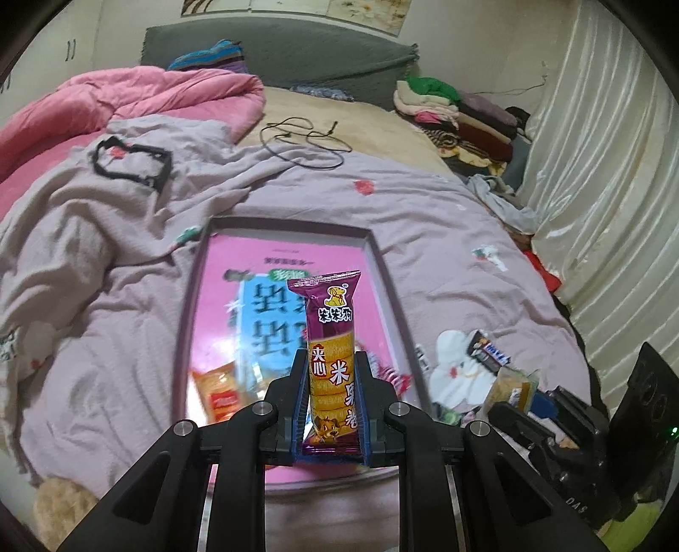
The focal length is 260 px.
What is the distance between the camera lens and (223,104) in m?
0.616

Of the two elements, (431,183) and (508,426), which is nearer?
(508,426)

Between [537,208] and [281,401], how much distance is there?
78.15 inches

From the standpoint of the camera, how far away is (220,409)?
17.2 centimetres

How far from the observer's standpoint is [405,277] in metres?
0.365

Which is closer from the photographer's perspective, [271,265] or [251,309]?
[251,309]

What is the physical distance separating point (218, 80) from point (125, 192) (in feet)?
2.278

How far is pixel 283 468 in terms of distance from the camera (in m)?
0.178

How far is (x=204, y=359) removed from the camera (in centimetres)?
22.0

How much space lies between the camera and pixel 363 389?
0.090 meters

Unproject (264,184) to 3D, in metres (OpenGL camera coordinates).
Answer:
(-0.125, 0.191, -0.434)

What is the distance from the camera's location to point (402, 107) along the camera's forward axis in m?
1.494

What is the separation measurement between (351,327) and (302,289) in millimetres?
26

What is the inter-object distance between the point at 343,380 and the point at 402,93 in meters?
2.097

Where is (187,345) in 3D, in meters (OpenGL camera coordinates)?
(-0.139, -0.052, -0.217)

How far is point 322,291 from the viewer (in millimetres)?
109

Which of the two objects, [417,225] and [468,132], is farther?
[468,132]

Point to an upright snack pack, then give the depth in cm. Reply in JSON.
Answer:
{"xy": [332, 361], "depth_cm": 10.3}
